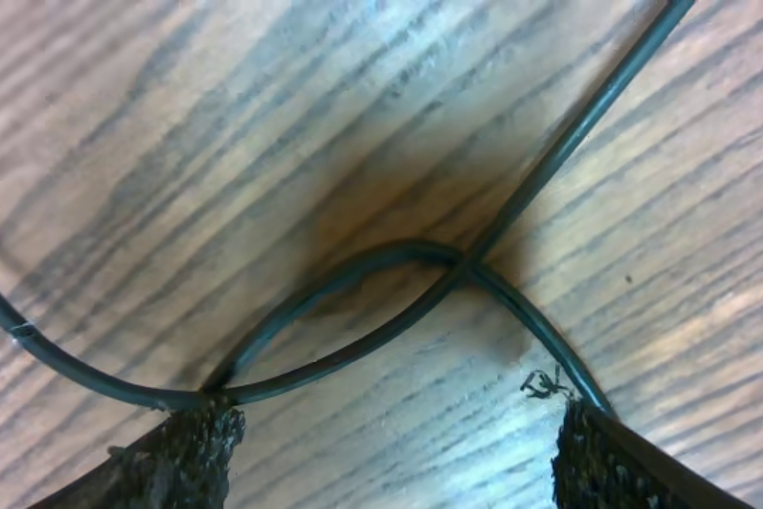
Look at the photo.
Using the gripper's own axes, the move from the fingertips to the crossing near (472, 266) is 0.6 in right, 0.9 in up and 1.0 in forward.
